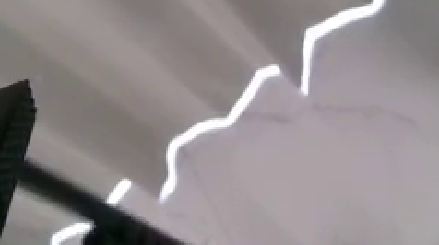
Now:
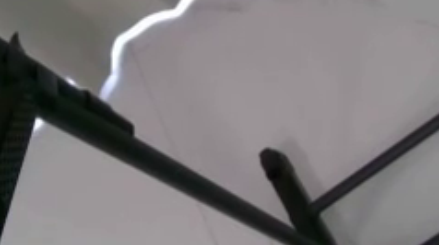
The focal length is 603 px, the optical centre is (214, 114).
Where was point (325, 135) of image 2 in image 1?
[379, 244]
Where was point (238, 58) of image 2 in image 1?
[290, 167]
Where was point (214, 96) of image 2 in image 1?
[271, 203]
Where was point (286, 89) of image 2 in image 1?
[339, 199]
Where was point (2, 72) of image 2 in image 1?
out of view
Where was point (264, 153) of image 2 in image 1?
out of view
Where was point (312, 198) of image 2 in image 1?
out of view
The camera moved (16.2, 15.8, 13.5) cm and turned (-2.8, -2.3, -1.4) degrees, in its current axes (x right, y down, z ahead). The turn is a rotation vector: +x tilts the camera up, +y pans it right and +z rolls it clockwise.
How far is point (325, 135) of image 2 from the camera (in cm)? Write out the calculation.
Match in image 1: (379, 244)
Lens distortion: small
Without the rotation = (379, 244) rotated by (2.8, 2.3, 1.4) degrees = (401, 219)
Shift in y = 219 − 135 = 84 px
Pixels from centre = 219 − 114 = 105 px
Depth = (focal length × move down − pixels from centre × move ahead) ÷ shift = (603 × 15.8 − 105 × 13.5) ÷ 84 = (9527.4 − 1417.5) ÷ 84 = 8109.9 ÷ 84 = 96.5 cm
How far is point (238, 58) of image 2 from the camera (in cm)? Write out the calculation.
Match in image 1: (290, 167)
Lens distortion: small
Without the rotation = (290, 167) rotated by (2.8, 2.3, 1.4) degrees = (313, 140)
Shift in y = 140 − 58 = 82 px
Pixels from centre = 140 − 114 = 26 px
Depth = (focal length × move down − pixels from centre × move ahead) ÷ shift = (603 × 15.8 − 26 × 13.5) ÷ 82 = (9527.4 − 351) ÷ 82 = 9176.4 ÷ 82 = 111.9 cm
